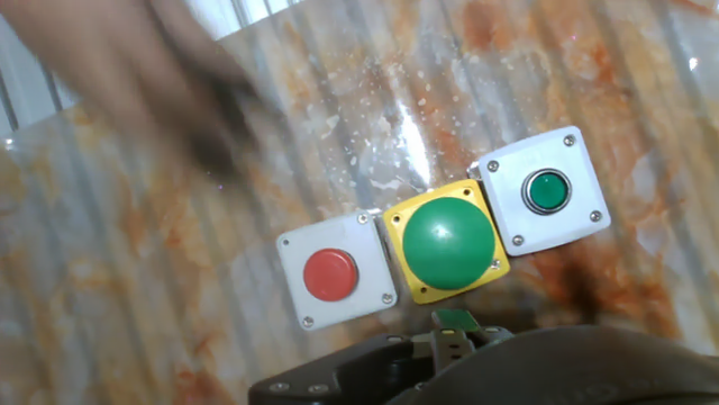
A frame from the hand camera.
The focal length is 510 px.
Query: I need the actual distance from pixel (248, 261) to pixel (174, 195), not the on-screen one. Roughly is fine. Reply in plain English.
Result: The estimated distance from pixel (174, 195) to pixel (248, 261) is 0.09 meters.
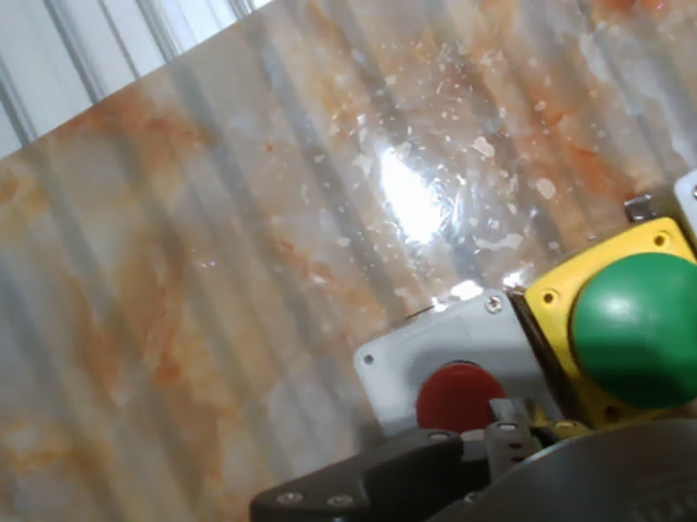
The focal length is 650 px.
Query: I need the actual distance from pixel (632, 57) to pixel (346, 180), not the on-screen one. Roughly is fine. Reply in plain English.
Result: The estimated distance from pixel (346, 180) to pixel (632, 57) is 0.16 meters.
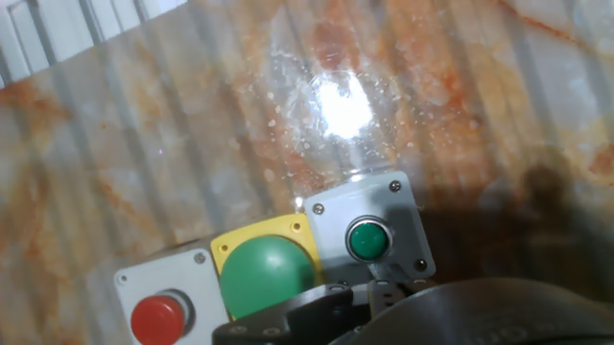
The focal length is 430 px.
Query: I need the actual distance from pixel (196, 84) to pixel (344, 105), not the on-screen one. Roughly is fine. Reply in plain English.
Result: The estimated distance from pixel (344, 105) to pixel (196, 84) is 0.12 meters.
